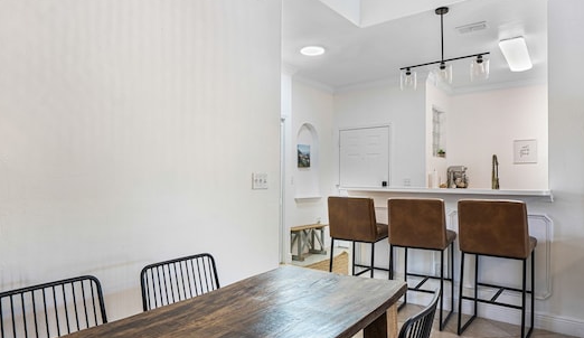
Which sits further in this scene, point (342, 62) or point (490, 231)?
point (342, 62)

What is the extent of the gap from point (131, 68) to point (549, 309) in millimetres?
3213

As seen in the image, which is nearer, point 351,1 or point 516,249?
point 516,249

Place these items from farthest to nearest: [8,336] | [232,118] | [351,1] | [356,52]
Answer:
[356,52] → [351,1] → [232,118] → [8,336]

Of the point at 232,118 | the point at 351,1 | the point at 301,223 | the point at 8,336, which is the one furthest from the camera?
the point at 301,223

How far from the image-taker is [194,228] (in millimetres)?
2132

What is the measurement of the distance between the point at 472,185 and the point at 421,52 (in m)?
2.75

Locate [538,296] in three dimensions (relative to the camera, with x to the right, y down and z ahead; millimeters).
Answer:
(1845, 950, 2743)

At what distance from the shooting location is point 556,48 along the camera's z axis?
9.05 ft

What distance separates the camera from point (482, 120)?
596cm

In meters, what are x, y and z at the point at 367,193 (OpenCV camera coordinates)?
(0.74, 0.24, 3.62)

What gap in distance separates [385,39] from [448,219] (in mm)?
2008

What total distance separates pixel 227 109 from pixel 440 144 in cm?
464

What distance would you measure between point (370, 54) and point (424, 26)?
888 mm

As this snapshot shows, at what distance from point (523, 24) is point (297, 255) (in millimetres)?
3666

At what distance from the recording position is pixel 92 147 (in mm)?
1679

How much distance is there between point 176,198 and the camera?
6.68ft

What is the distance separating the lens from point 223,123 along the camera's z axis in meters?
2.31

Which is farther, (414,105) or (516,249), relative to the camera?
(414,105)

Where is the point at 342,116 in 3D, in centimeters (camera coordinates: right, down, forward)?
(82, -83, 602)

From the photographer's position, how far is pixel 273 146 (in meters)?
2.68

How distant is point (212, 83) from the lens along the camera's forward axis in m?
2.24

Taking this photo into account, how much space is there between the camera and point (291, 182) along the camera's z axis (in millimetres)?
5137
